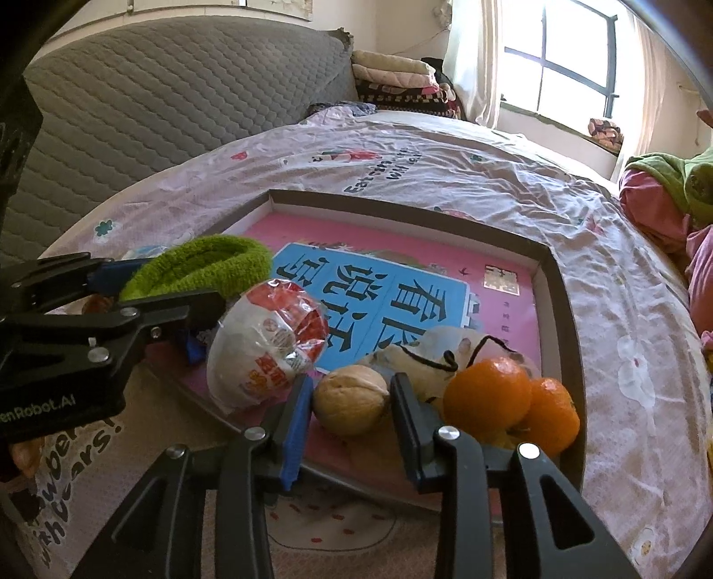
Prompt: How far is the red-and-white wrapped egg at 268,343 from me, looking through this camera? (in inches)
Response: It's roughly 4.3 in from the lens.

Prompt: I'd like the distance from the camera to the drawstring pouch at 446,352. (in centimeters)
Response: Somewhere near 11.8 cm.

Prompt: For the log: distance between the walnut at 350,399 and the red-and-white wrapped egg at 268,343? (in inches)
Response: I'd say 1.6 in.

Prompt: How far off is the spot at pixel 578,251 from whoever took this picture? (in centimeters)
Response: Somewhere near 25.6 cm.

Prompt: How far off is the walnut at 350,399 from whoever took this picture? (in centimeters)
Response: 9.9 cm or so.

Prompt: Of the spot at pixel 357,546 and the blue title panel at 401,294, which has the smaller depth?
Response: The spot at pixel 357,546 is nearer the lens.

